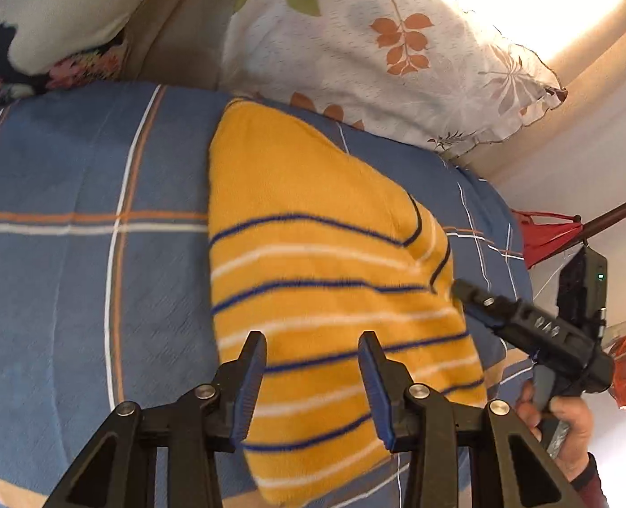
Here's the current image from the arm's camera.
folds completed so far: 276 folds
**Question:** Report the depth value at the yellow sweater at (x=315, y=279).
**Answer:** 6.3 in

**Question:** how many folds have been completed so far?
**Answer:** 276 folds have been completed so far.

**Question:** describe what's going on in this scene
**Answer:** a folded yellow garment with navy and white stripes is lying on a blue plaid bedspread, with pillows behind it. two black gripper fingers reach in from the bottom, and on the right a person's hand is holding another black device up against the garment.

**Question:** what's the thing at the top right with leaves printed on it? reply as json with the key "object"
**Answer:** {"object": "pillow"}

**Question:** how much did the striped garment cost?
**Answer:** can't tell from a photo

